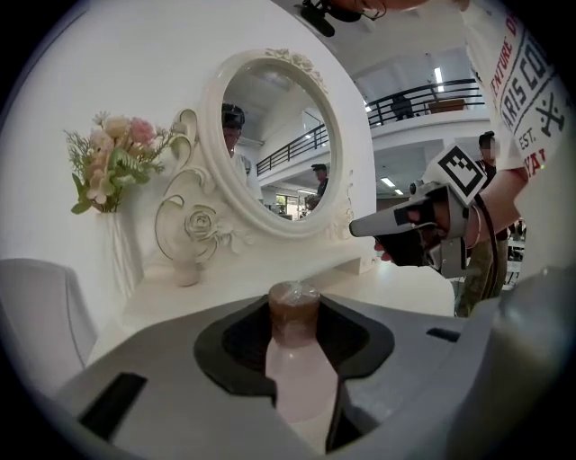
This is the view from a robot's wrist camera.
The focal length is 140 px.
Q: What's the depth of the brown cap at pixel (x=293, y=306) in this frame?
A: 7.4 cm
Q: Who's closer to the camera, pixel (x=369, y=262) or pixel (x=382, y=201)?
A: pixel (x=369, y=262)
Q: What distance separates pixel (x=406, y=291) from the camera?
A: 29.8 cm
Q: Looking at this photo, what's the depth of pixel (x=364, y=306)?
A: 6.6 cm
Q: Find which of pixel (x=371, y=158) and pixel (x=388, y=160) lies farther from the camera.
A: pixel (x=388, y=160)
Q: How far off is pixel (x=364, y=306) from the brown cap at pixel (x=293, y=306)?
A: 4.1 cm
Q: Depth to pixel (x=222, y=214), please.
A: 25.8 cm
